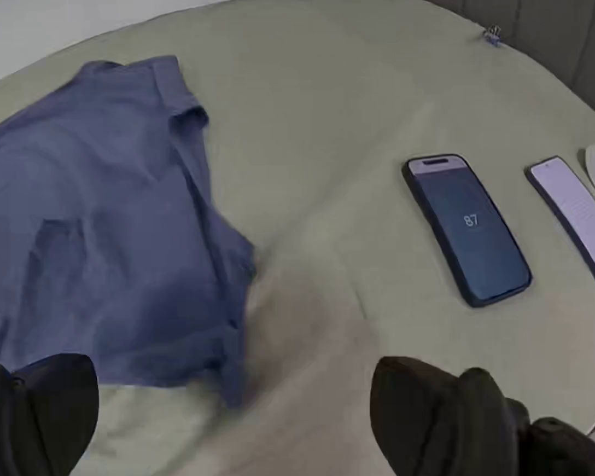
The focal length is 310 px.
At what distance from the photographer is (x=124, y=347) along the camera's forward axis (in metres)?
0.18

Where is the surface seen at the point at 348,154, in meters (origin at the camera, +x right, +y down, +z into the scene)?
(0.051, -0.079, 0.293)

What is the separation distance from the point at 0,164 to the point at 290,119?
0.41 metres

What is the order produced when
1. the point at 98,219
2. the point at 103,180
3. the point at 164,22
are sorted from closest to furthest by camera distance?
the point at 98,219 → the point at 103,180 → the point at 164,22

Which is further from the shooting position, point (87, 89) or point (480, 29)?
point (480, 29)

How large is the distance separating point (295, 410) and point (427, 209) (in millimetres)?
188

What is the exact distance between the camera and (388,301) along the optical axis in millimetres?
212

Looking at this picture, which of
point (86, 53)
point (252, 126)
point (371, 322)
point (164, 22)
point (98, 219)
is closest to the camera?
point (371, 322)

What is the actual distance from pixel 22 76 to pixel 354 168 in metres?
0.95

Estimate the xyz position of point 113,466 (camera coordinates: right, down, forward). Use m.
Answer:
(-0.106, 0.149, 0.138)

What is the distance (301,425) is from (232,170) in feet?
0.72

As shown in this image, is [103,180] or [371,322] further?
[103,180]

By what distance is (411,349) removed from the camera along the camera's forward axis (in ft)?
0.63

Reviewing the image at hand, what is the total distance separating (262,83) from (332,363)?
34.4 cm

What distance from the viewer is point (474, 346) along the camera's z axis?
7.60 inches

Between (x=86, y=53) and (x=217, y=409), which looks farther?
(x=86, y=53)

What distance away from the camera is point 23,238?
224 mm

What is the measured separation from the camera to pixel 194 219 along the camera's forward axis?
22.5cm

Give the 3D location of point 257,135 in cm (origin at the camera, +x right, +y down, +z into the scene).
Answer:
(-3.9, -10.6, 31.1)

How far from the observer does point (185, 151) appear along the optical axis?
275 mm

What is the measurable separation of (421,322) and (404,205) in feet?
0.33

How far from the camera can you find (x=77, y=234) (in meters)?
0.22

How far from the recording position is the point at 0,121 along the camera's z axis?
1.259 ft
